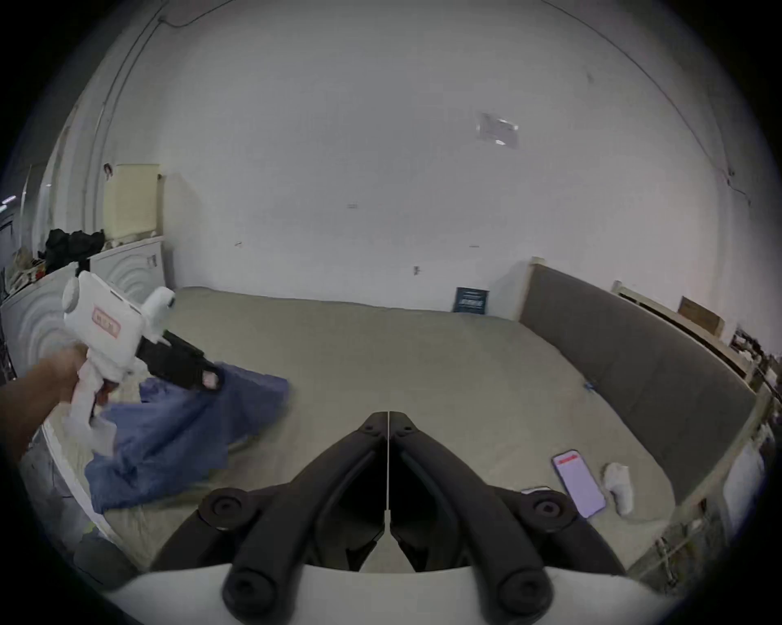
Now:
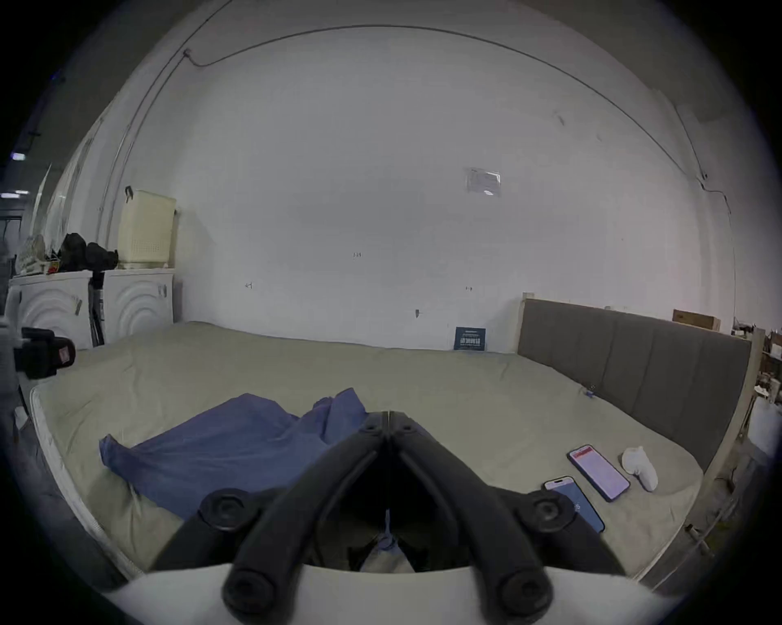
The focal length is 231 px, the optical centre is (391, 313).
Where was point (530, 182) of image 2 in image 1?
[549, 138]
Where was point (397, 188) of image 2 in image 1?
[397, 134]
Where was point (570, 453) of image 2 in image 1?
[554, 458]
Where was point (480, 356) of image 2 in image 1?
[481, 323]
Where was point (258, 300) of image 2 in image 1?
[249, 260]
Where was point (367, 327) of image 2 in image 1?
[364, 285]
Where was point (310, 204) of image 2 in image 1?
[300, 154]
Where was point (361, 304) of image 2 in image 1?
[357, 261]
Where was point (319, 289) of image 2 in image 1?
[312, 246]
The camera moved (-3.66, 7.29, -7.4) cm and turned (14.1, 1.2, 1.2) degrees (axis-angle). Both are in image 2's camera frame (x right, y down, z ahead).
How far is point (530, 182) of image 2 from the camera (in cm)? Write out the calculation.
Same point in image 1: (549, 138)
Lens distortion: too large to triangulate
Depth by eye ≈ 113.3 cm
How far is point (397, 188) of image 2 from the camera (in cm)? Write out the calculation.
Same point in image 1: (397, 134)
Lens distortion: too large to triangulate
Depth by eye ≈ 113.2 cm
